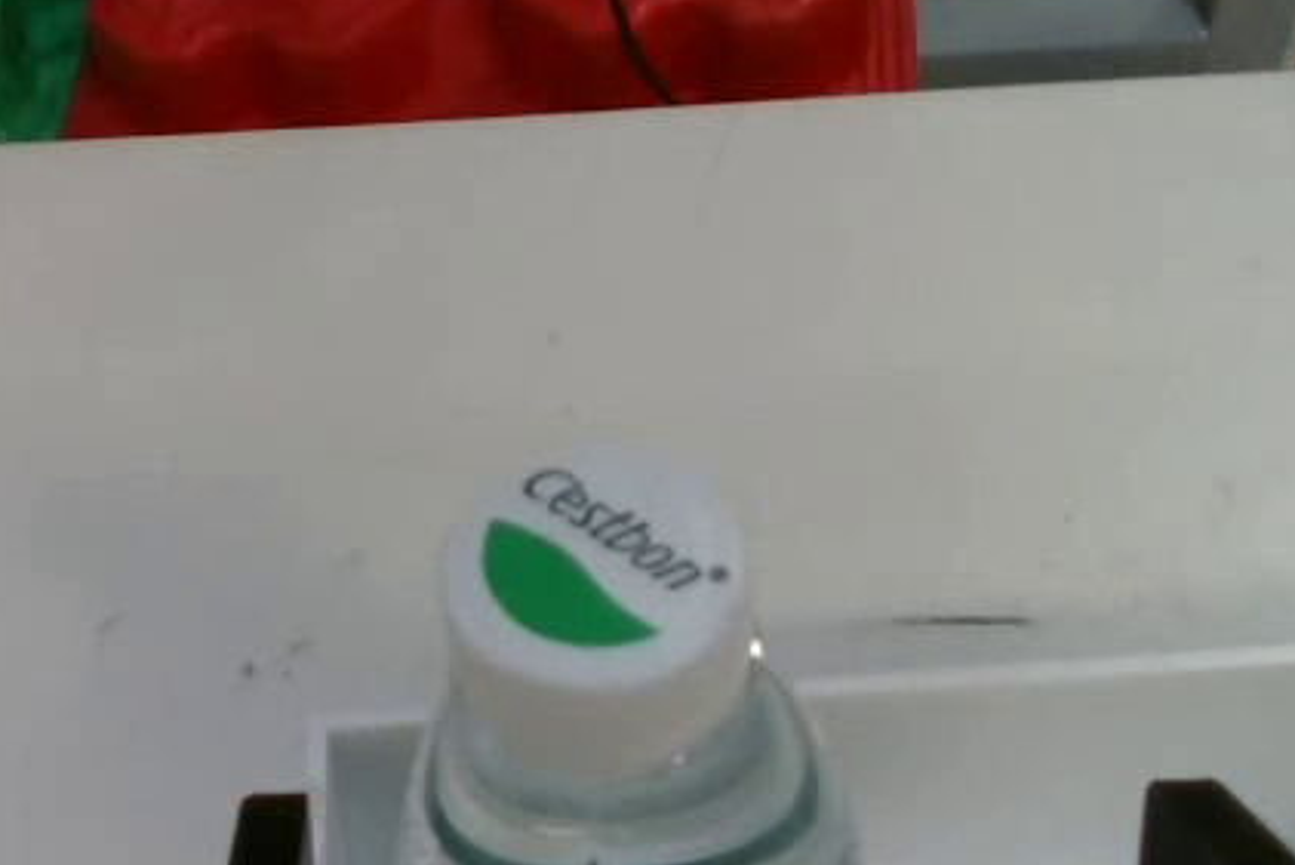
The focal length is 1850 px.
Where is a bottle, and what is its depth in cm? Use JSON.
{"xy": [632, 863], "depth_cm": 20.6}
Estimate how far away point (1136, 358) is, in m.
0.434
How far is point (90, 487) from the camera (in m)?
0.458
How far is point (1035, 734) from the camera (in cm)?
31.2
